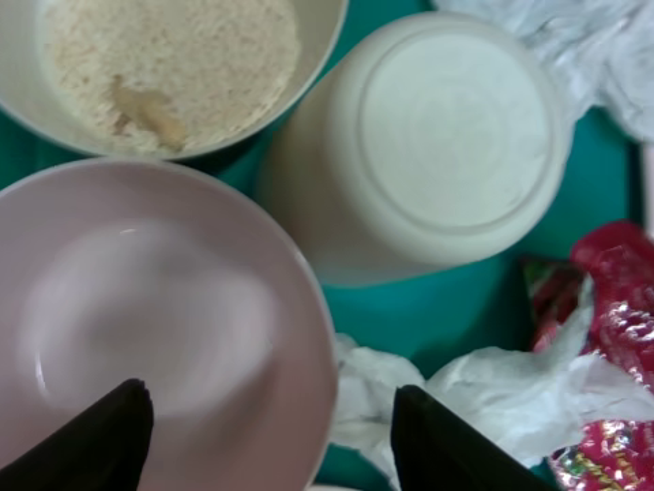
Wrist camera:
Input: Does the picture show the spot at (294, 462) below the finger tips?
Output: Yes.
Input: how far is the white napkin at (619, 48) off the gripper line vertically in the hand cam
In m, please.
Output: Go 0.067 m up.
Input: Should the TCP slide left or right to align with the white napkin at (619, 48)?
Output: For the white napkin at (619, 48), it's right.
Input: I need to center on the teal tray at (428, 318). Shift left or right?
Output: I'd say right.
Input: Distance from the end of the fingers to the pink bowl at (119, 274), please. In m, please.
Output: The gap is 0.086 m.
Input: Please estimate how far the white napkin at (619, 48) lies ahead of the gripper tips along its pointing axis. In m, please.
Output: I'd say 0.119 m.
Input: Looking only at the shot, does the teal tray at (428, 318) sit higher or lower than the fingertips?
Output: In the shot, the teal tray at (428, 318) appears higher than the fingertips.
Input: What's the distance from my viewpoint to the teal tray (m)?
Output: Estimated at 0.182 m.
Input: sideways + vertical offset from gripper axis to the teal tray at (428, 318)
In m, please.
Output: Move the gripper 0.064 m right and 0.034 m down.
